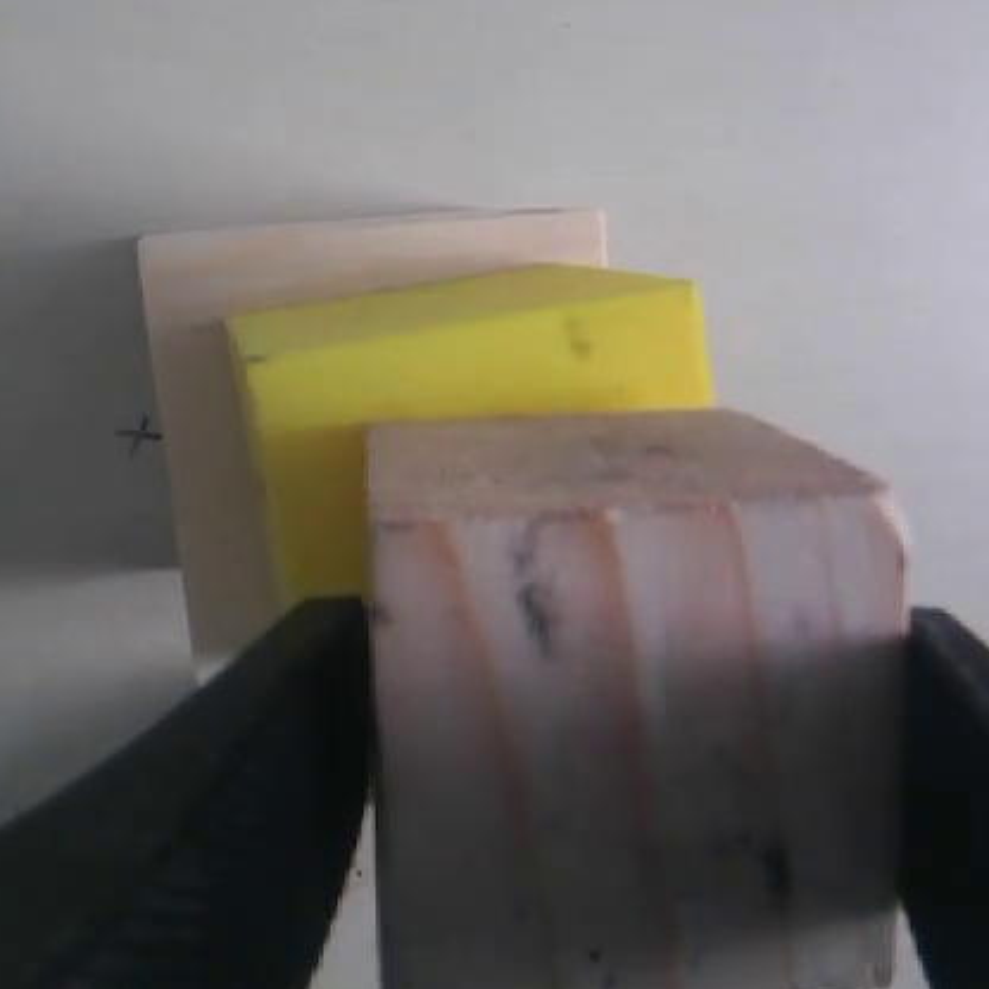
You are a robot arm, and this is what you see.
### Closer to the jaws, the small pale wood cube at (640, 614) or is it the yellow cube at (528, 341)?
The small pale wood cube

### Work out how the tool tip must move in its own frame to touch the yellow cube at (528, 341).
0.014 m left, 0.024 m up and 0.041 m forward

